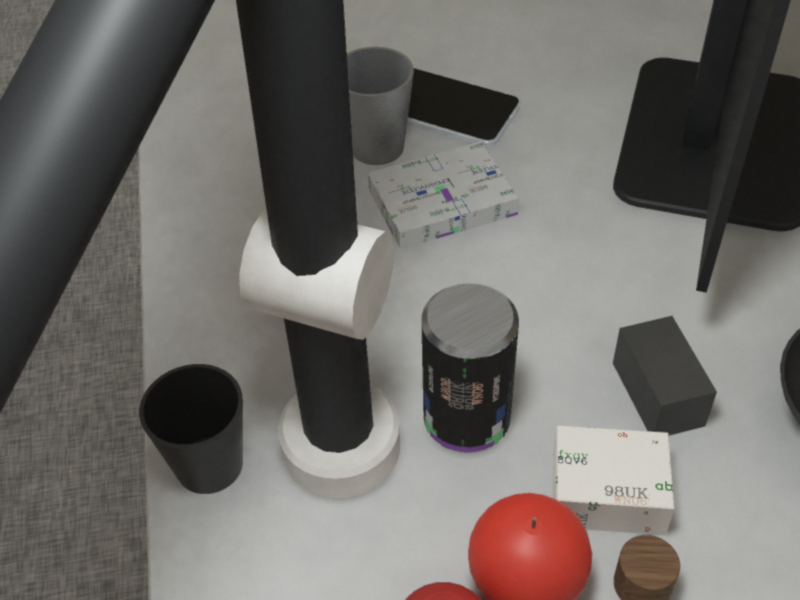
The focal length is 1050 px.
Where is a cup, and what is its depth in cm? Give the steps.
Pixel: (381, 110)
Endpoints: (379, 47), (386, 163)
Size in the image = sqrt((386 - 379)**2 + (163 - 47)**2) = 116 px
Real size ~ 10.6 cm
Distance from the camera = focal length * real size / size in the image = 1050 * 10.6 / 116 = 95.9 cm
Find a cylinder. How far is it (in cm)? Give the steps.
Pixel: (646, 569)
Endpoints: (616, 567), (679, 567)
Size in the image = 679 - 616 = 63 px
Real size ~ 4.0 cm
Distance from the camera = focal length * real size / size in the image = 1050 * 4.0 / 63 = 66.7 cm
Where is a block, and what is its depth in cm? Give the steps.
Pixel: (663, 376)
Endpoints: (636, 324), (691, 429)
Size in the image = sqrt((691 - 636)**2 + (429 - 324)**2) = 119 px
Real size ~ 8.8 cm
Distance from the camera = focal length * real size / size in the image = 1050 * 8.8 / 119 = 77.6 cm
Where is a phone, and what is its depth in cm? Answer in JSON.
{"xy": [460, 108], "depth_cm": 103.2}
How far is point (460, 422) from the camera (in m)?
0.75
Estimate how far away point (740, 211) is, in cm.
92.4
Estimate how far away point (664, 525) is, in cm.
72.0
